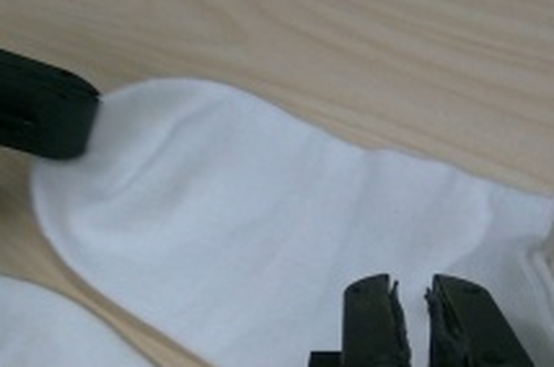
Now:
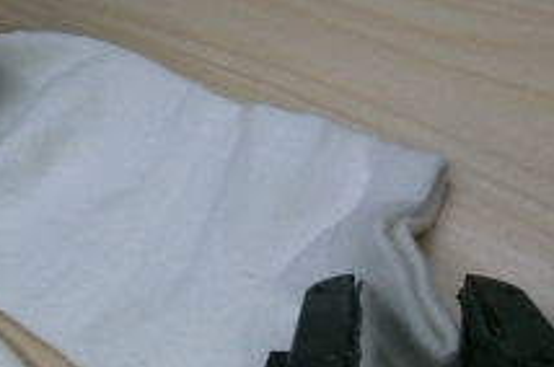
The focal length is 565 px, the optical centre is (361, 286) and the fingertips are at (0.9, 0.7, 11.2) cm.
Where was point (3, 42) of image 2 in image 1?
[133, 91]
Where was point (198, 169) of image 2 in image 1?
[321, 205]
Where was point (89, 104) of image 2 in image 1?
[219, 142]
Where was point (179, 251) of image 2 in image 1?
[317, 275]
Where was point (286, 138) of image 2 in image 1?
[417, 180]
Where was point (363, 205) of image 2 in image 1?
[490, 239]
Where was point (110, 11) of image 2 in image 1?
[224, 66]
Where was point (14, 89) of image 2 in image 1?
[145, 129]
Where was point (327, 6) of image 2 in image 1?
[420, 66]
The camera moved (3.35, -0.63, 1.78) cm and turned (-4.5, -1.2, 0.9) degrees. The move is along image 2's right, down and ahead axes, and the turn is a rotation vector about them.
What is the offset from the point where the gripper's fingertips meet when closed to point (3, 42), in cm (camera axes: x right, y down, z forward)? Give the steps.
Same point in image 1: (133, 91)
Lens distortion: small
Corrected for the turn = (133, 91) rotated by (4.5, 1.2, -0.9) degrees = (136, 45)
Parallax in x = 136 - 3 = 133 px
Pixels from centre = 136 - 361 = -225 px
Depth = (focal length · move right - pixels from centre · move ahead) / parallax = (565 · 3.35 - (-225) · 1.78) / 133 = (1892.75 - (-400.5)) / 133 = 2293.25 / 133 = 17.2 cm
Right of the camera = (x - centre x) · depth / focal length = (3 - 361) · 17.2 / 565 = -10.9 cm
Down from the camera = (y - centre y) · depth / focal length = (42 - 286) · 17.2 / 565 = -7.4 cm
Offset = (right, down, depth) - fingertips = (-10.9, -7.4, 17.2) - (0.9, 0.7, 11.2) = (-11.8, -8.1, 6.0) cm
Between the fingers? no
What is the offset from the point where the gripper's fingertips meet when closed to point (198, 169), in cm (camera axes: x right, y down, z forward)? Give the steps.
Same point in image 1: (321, 205)
Lens distortion: small
Corrected for the turn = (321, 205) rotated by (4.5, 1.2, -0.9) degrees = (331, 160)
Parallax in x = 331 - 198 = 133 px
Pixels from centre = 331 - 361 = -30 px
Depth = (focal length · move right - pixels from centre · move ahead) / parallax = (565 · 3.35 - (-30) · 1.78) / 133 = (1892.75 - (-53.4)) / 133 = 1946.15 / 133 = 14.6 cm
Right of the camera = (x - centre x) · depth / focal length = (198 - 361) · 14.6 / 565 = -4.2 cm
Down from the camera = (y - centre y) · depth / focal length = (169 - 286) · 14.6 / 565 = -3.0 cm
Offset = (right, down, depth) - fingertips = (-4.2, -3.0, 14.6) - (0.9, 0.7, 11.2) = (-5.1, -3.7, 3.4) cm
Between the fingers? no
